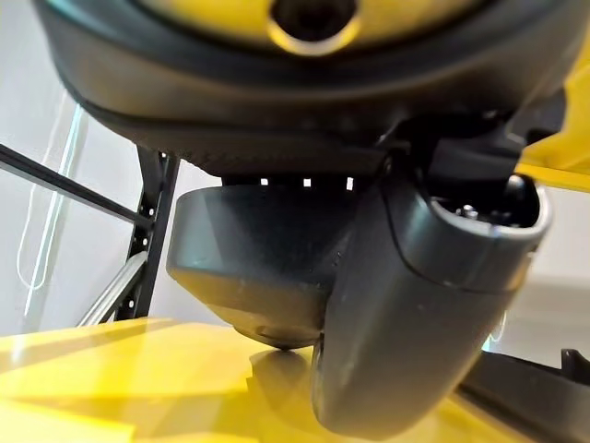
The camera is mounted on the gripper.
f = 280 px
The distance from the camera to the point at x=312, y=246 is 7.6 centimeters.
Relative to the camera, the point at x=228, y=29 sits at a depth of 4.2 centimeters.
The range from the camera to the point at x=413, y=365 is 6.2 centimeters.
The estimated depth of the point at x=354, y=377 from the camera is 7.0 centimeters.
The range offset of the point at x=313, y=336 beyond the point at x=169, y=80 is 4.8 centimeters.
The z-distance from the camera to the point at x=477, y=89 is 4.5 centimeters.
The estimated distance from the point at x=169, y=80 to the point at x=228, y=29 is 1.3 centimeters.
